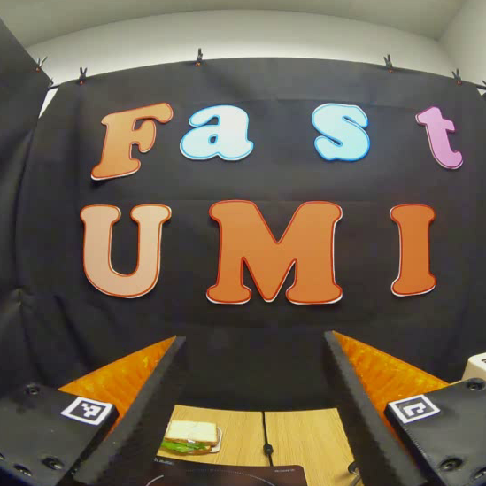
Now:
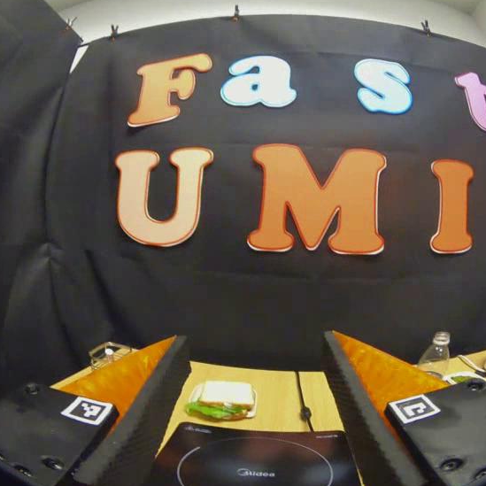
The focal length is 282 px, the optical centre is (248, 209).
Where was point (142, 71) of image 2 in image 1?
[106, 120]
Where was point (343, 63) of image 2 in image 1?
[302, 110]
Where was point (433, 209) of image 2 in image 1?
[392, 254]
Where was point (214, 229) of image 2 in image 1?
[175, 283]
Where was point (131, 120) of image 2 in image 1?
[94, 173]
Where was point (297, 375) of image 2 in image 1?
[263, 415]
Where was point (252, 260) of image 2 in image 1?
[212, 312]
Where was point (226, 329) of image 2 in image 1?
[191, 376]
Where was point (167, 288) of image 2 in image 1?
[133, 336]
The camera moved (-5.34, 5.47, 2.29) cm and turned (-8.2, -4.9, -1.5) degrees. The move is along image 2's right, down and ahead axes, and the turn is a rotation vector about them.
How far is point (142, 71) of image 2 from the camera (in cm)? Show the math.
Match in image 1: (106, 120)
Lens distortion: too large to triangulate
Depth ≈ 89.7 cm
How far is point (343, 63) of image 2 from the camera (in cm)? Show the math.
Match in image 1: (302, 110)
Lens distortion: too large to triangulate
Depth ≈ 77.6 cm
